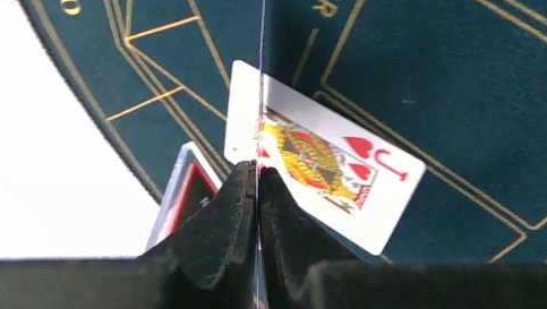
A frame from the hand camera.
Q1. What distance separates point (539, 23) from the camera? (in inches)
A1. 5.0 in

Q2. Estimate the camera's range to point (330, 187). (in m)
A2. 0.215 m

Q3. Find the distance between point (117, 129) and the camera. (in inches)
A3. 11.9 in

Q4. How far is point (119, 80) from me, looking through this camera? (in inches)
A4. 10.6 in

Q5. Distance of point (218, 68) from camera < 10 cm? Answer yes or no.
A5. no

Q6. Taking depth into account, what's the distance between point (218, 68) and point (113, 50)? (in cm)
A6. 7.5 cm

